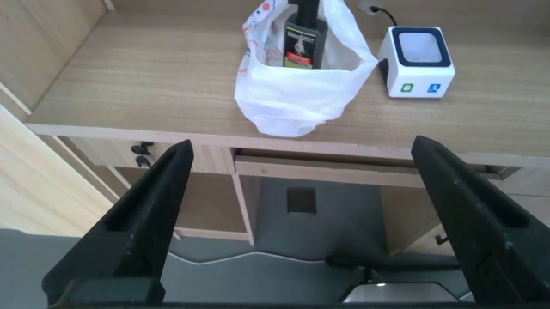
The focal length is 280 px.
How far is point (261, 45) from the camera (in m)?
0.49
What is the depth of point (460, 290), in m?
0.97
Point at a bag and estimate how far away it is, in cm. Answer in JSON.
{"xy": [289, 98], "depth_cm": 35.9}
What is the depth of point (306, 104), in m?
0.36
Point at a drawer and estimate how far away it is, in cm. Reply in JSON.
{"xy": [107, 153], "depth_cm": 51.4}
